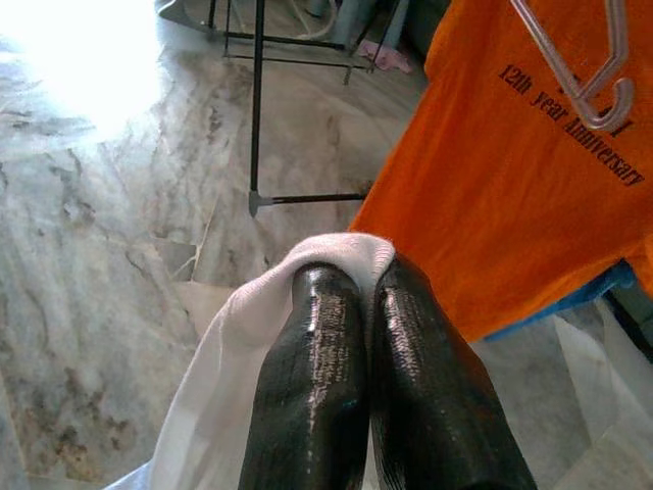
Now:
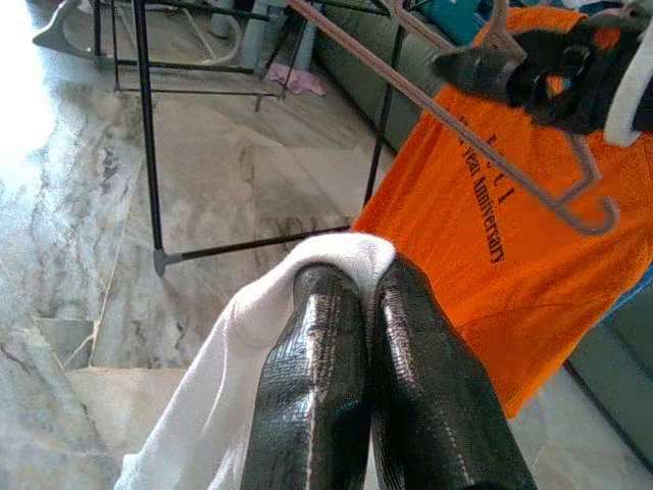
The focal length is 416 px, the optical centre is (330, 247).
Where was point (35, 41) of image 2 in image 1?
[161, 14]
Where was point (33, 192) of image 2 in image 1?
[153, 138]
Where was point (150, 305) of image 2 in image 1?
[242, 239]
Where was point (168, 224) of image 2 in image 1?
[261, 174]
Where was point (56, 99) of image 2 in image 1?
[174, 64]
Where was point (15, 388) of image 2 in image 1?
[136, 288]
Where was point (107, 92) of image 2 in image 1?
[215, 60]
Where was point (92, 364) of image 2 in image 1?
[193, 280]
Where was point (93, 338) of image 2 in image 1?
[195, 259]
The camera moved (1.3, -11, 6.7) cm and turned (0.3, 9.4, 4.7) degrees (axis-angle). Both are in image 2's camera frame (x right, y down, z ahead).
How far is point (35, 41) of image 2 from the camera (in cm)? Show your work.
Same point in image 1: (161, 14)
Lens distortion: small
With the camera's turn undone = (161, 14) rotated by (-0.3, -9.4, -4.7) degrees = (55, 15)
Shift in y = 15 - 41 = -26 px
Pixels from centre = 15 - 247 = -232 px
Depth = (focal length * move down - pixels from centre * move ahead) / shift = (416 * (-11) - (-232) * 6.7) / (-26) = (-4576 - (-1554.4)) / (-26) = -3021.6 / (-26) = 116.2 cm
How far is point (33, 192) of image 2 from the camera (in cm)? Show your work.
Same point in image 1: (153, 138)
Lens distortion: small
With the camera's turn undone = (153, 138) rotated by (-0.3, -9.4, -4.7) degrees = (56, 150)
Shift in y = 150 - 192 = -42 px
Pixels from centre = 150 - 247 = -97 px
Depth = (focal length * move down - pixels from centre * move ahead) / shift = (416 * (-11) - (-97) * 6.7) / (-42) = (-4576 - (-649.9)) / (-42) = -3926.1 / (-42) = 93.5 cm
